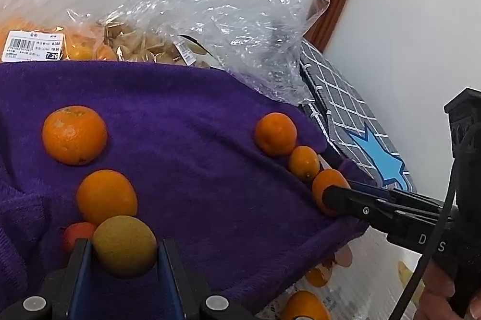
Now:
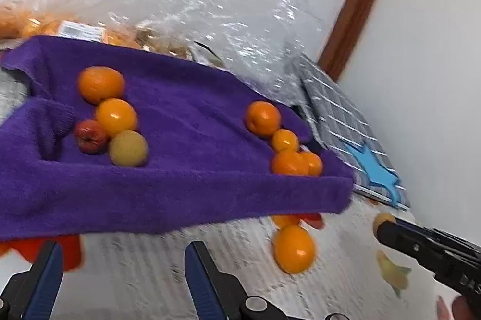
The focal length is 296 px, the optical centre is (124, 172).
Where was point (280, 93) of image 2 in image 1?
[284, 89]
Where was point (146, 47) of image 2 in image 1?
[118, 49]
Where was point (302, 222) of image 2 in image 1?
[333, 264]
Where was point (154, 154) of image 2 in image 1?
[162, 238]
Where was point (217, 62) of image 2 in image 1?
[208, 57]
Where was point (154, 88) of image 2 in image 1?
[139, 111]
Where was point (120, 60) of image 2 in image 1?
[91, 80]
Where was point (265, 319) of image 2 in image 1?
on the gripper
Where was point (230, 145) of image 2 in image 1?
[246, 182]
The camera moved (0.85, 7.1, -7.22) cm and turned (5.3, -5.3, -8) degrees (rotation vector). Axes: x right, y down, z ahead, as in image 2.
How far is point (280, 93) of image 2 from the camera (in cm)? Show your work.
In image 1: (284, 89)
Lens distortion: too large to triangulate
Depth ~ 36.9 cm
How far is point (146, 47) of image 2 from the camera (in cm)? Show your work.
In image 1: (118, 49)
Lens distortion: too large to triangulate
Depth ~ 38.9 cm
